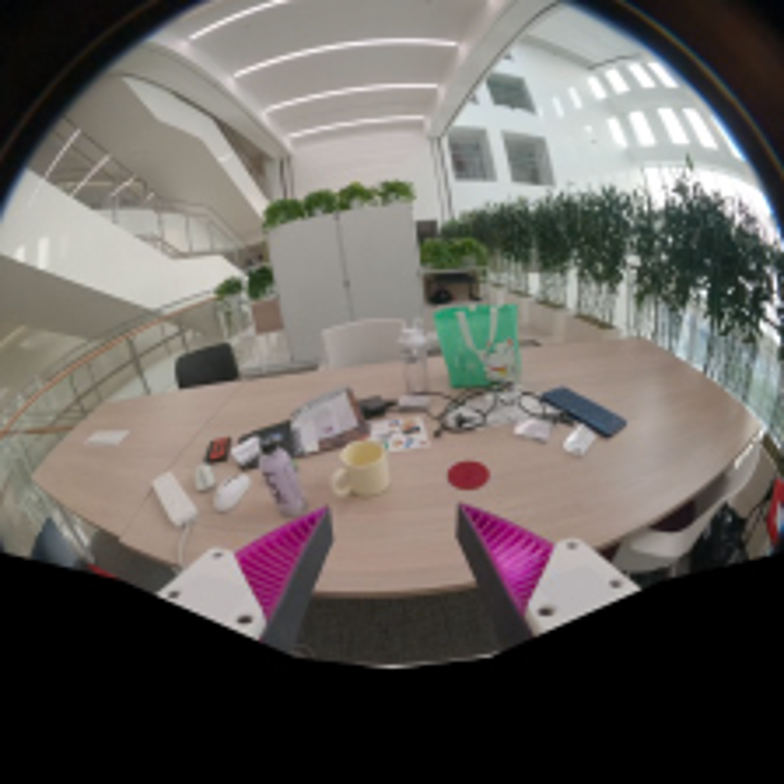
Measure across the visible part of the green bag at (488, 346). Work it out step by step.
Physical size ~ 24.1 cm
Opposite edges: (442, 346), (516, 346)
Size in pixels = 516 - 442 = 74 px
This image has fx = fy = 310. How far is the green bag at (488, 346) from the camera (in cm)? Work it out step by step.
Depth = focal length * physical size / size in pixels = 310 * 24.1 / 74 = 101.0 cm
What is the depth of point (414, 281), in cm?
310.7
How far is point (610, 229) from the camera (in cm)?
207.0
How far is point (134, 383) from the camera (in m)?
2.896
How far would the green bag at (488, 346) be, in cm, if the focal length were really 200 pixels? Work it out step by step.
Depth = focal length * physical size / size in pixels = 200 * 24.1 / 74 = 65.1 cm
